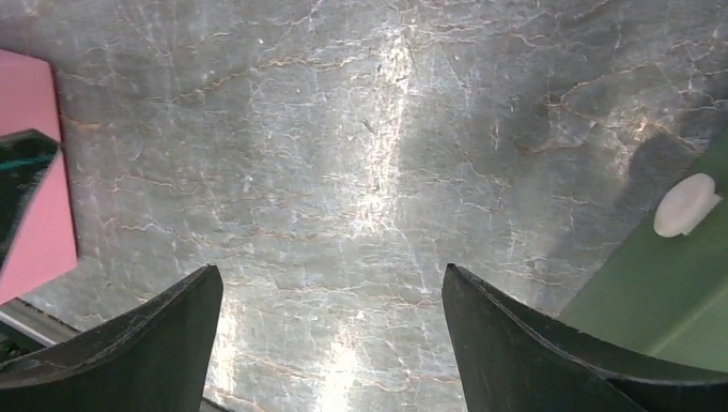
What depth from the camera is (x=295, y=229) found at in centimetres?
24.7

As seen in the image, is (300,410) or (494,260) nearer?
(494,260)

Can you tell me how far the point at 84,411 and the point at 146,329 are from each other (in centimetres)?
2.5

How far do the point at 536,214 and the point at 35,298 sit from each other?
39.6 cm

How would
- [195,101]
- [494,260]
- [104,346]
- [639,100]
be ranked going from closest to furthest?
[104,346] < [639,100] < [494,260] < [195,101]

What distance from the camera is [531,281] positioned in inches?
8.23

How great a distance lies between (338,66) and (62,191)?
0.221m

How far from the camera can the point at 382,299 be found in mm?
241

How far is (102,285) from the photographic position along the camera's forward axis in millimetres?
328

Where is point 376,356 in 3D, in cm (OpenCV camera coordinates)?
(0.7, 8.4, 25.5)

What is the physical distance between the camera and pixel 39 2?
262 millimetres

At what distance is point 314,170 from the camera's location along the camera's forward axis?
0.231 metres

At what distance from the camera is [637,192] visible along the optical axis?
183 mm

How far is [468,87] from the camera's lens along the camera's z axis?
0.632 feet

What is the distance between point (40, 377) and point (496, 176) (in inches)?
6.92

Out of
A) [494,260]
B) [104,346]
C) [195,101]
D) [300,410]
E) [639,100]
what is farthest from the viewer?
[300,410]

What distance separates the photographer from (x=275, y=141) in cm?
23.4

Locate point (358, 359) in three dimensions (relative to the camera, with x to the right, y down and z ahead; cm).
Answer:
(-0.3, 8.7, 26.0)

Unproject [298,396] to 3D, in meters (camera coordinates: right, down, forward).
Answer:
(-0.042, 0.122, 0.288)

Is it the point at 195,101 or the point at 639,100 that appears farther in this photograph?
the point at 195,101

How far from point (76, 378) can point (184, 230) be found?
0.738ft

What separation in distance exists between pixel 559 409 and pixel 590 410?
0.010 m

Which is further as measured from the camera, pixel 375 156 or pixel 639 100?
pixel 375 156
